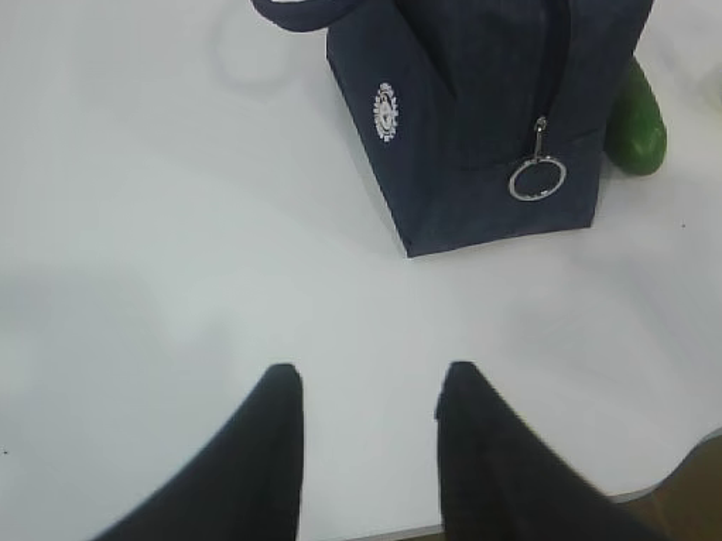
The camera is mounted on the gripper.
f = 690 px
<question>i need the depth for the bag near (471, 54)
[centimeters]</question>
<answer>It's 32.4 centimetres away.</answer>
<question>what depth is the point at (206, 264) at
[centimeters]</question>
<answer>45.5 centimetres or so.</answer>
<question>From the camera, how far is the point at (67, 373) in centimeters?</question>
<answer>It's about 41.6 centimetres away.</answer>
